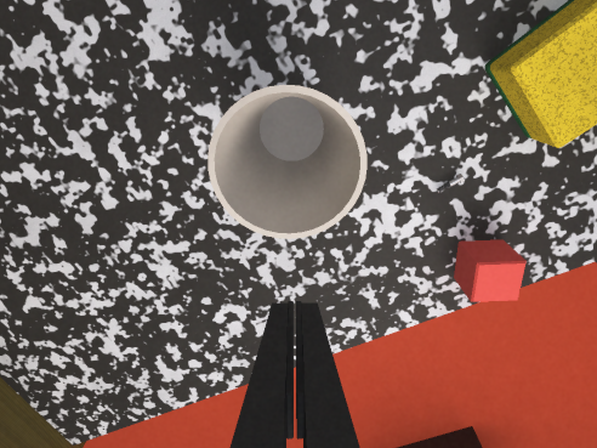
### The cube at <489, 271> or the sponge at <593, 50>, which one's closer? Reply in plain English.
The sponge is closest.

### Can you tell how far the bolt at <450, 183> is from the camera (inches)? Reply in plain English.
It's roughly 10.2 in from the lens.

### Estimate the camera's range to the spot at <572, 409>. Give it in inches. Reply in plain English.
I'd say 59.5 in.

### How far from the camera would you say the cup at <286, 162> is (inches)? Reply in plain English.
It's roughly 9.8 in from the lens.

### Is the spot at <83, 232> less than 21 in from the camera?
yes

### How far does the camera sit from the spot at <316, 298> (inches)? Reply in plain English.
It's roughly 12.2 in from the lens.

